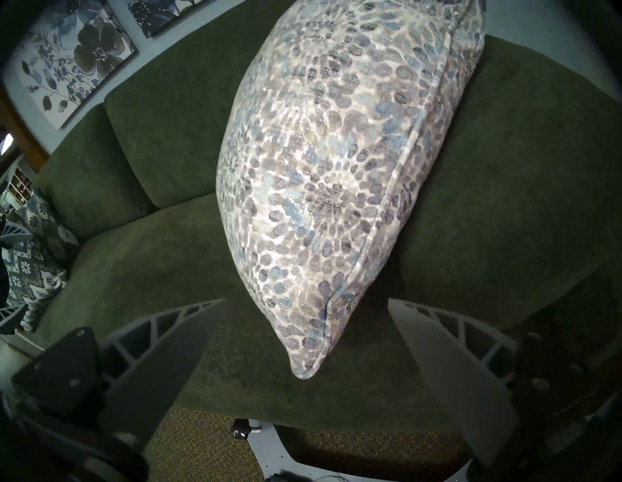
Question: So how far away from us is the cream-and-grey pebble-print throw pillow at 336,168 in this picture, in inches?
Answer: I'd estimate 7in.

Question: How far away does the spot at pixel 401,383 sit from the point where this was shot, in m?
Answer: 0.26m or so.

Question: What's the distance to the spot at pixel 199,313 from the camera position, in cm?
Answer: The depth is 9cm.

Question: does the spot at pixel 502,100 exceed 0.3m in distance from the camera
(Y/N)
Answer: N.

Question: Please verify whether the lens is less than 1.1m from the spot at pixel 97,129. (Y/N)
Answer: Y.

